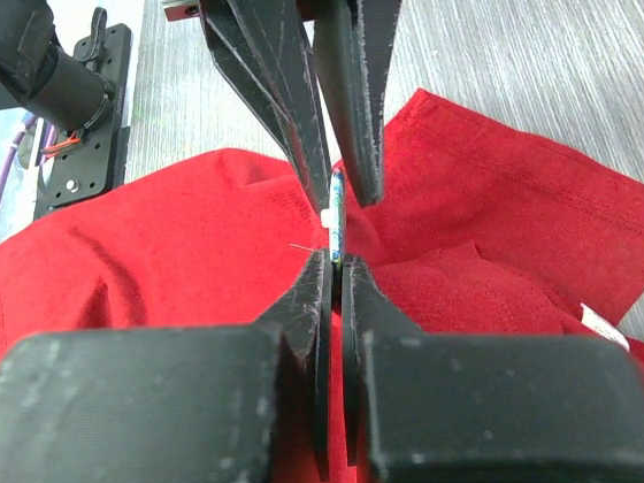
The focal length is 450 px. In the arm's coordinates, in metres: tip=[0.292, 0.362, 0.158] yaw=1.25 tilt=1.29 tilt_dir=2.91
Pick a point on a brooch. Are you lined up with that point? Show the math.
Brooch: at (338, 217)
Spot straight below the gripper: (340, 265)
Error right in the image ≈ 0.003 m
Error up in the image ≈ 0.013 m
Image right, in the arm's axes = (cos(yaw), sin(yaw)) = (cos(1.25), sin(1.25)) = (0.315, 0.949)
Image up, in the arm's axes = (-sin(yaw), cos(yaw)) = (-0.949, 0.315)
Move = error right * image right + error up * image up = 0.003 * (0.315, 0.949) + 0.013 * (-0.949, 0.315) = (-0.011, 0.007) m
Goal = tip + move = (0.292, 0.362) + (-0.011, 0.007) = (0.281, 0.369) m
Length of the move = sqrt((-0.011)^2 + 0.007^2) = 0.013 m
Lined up (within 0.02 m)? 0.013 < 0.02, so yes
